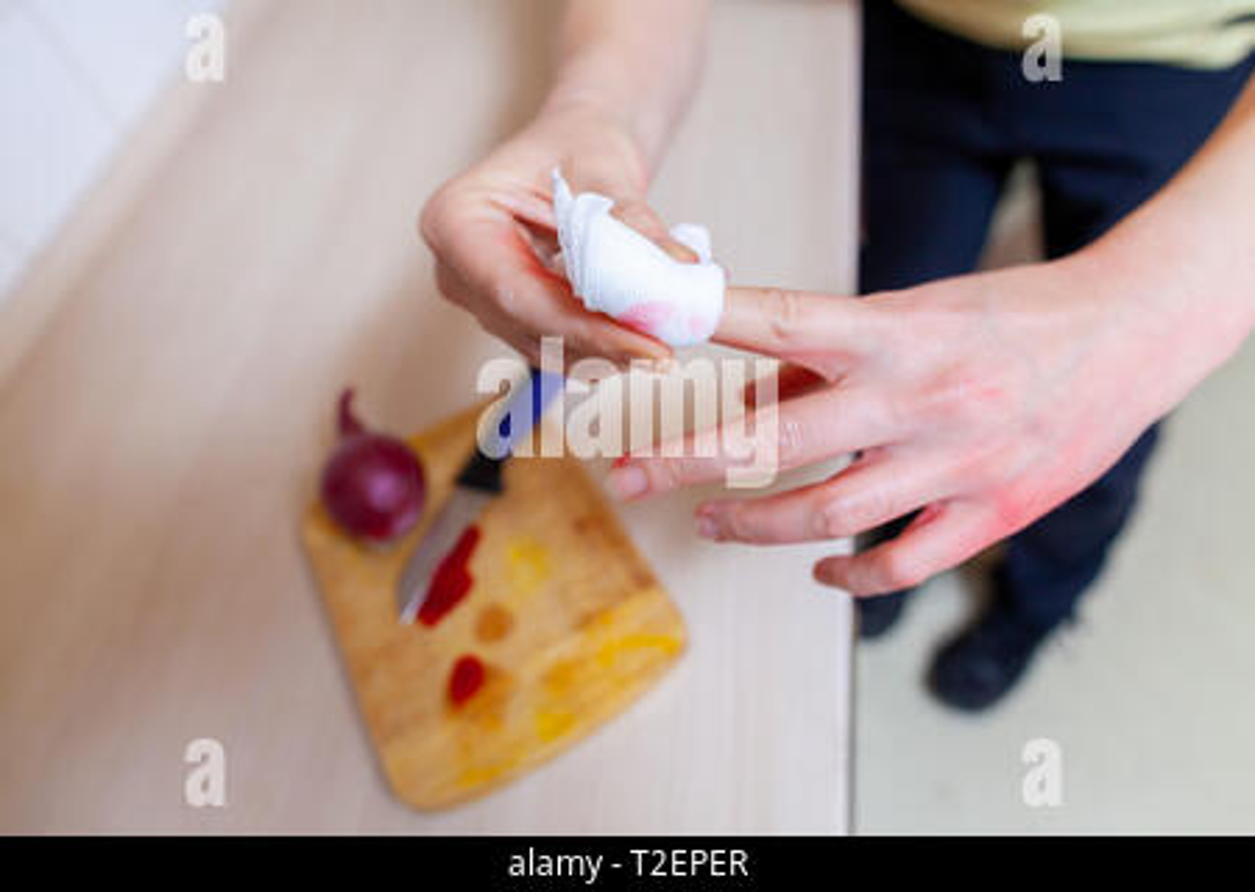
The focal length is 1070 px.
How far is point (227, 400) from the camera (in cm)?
75.0
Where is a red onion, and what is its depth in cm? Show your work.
Location: (372, 480)
Edge pixels: (341, 394), (391, 539)
Size in the image = sqrt((391 - 341)^2 + (539 - 394)^2) = 153 px
Physical size: about 9.3 cm
Distance from the camera = focal length * physical size / size in the image = 1070 * 9.3 / 153 = 65.0 cm
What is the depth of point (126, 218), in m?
0.841
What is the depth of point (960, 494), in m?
0.535
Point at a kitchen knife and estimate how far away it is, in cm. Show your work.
Location: (475, 489)
Edge pixels: (400, 614), (548, 372)
Size in the image = sqrt((548 - 400)^2 + (614 - 372)^2) = 284 px
Physical size: about 17.7 cm
Distance from the camera = focal length * physical size / size in the image = 1070 * 17.7 / 284 = 66.7 cm
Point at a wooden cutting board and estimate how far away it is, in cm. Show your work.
Location: (508, 623)
Edge pixels: (372, 734), (620, 528)
Size in the image = sqrt((620 - 372)^2 + (734 - 528)^2) = 322 px
Physical size: about 18.9 cm
Distance from the camera = focal length * physical size / size in the image = 1070 * 18.9 / 322 = 62.8 cm
